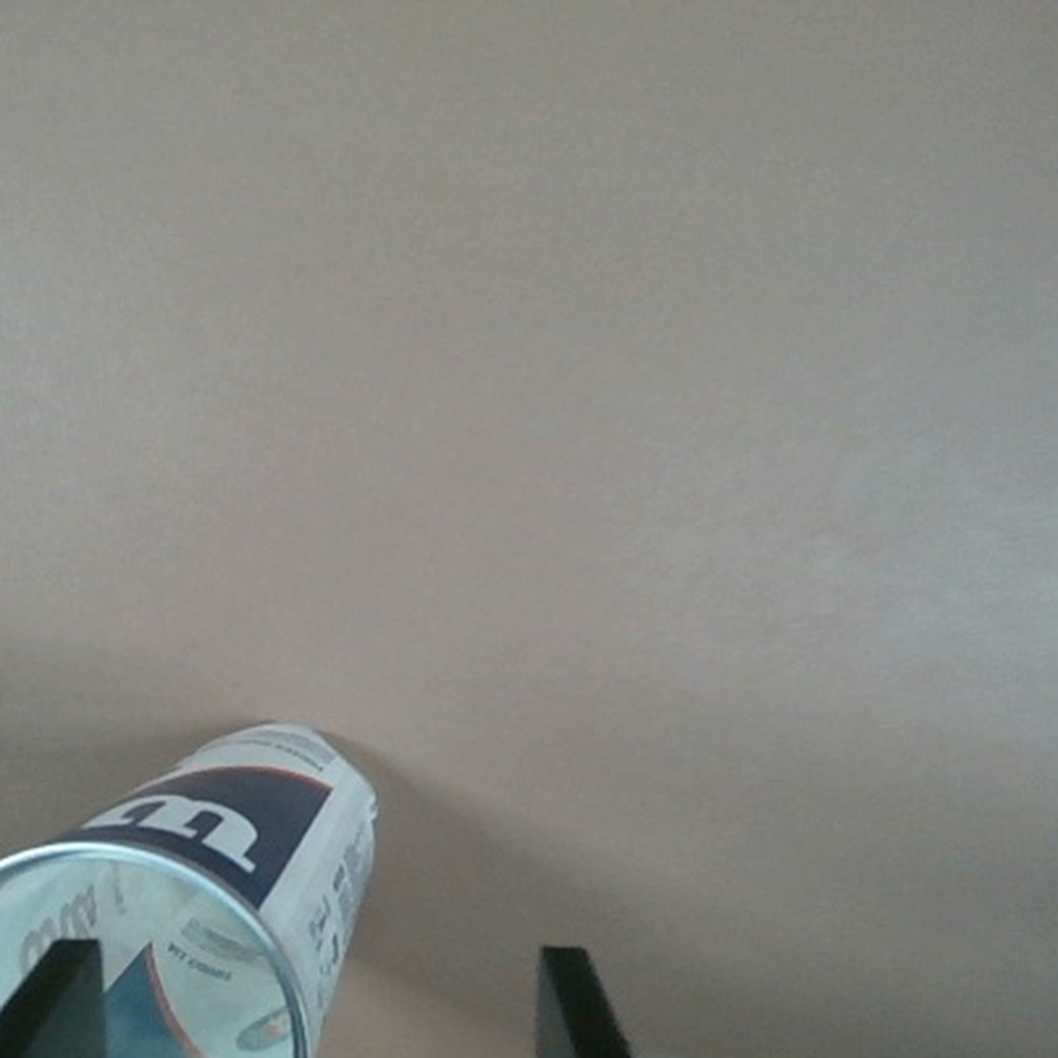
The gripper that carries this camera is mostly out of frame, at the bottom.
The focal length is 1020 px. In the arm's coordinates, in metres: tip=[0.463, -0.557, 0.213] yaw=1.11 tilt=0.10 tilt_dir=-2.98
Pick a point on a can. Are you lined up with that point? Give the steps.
Can: at (213, 886)
Where the gripper would land: (392, 804)
Gap right in the picture ≈ -0.022 m
Gap up in the picture ≈ 0.017 m (as if seen from straight overhead; perspective puts the point's pixel below the landing spot)
Picture right, in the arm's axes = (cos(yaw), sin(yaw)) = (cos(1.11), sin(1.11)) = (0.445, 0.896)
Picture up, in the arm's axes = (-sin(yaw), cos(yaw)) = (-0.896, 0.445)
Move = gap right × picture right + gap up × picture up = -0.022 × (0.445, 0.896) + 0.017 × (-0.896, 0.445) = (-0.025, -0.012) m
New position = tip + move = (0.463, -0.557) + (-0.025, -0.012) = (0.438, -0.569) m
Distance to move = √((-0.025)² + (-0.012)²) = 0.028 m
Lined up (within 0.02 m)? 0.028 ≥ 0.02, so no
